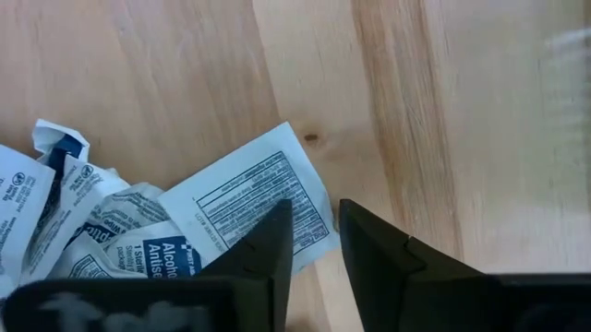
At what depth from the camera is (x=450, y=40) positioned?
0.339ft

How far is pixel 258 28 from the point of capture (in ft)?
0.320

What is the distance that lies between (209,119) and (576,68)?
134 mm

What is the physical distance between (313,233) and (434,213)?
48mm

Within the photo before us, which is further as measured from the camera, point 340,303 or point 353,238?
point 340,303

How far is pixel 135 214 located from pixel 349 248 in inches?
2.83

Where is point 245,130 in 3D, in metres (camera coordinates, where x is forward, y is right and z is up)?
(0.104, -0.017, 0.011)

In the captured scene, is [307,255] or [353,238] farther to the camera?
[307,255]

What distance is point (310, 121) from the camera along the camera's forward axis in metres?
0.105

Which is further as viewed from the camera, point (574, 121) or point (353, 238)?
point (574, 121)

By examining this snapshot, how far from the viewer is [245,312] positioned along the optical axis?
4.0 centimetres

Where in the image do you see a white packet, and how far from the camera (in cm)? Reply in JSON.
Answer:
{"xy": [250, 203], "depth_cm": 10.7}

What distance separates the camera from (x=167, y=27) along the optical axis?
9.5cm

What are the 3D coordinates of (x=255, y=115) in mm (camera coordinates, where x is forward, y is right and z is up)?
(103, -13, 16)

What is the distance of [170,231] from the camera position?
0.339ft

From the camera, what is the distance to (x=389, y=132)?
0.354ft

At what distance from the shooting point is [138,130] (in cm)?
10.0

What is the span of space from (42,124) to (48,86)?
0.042ft
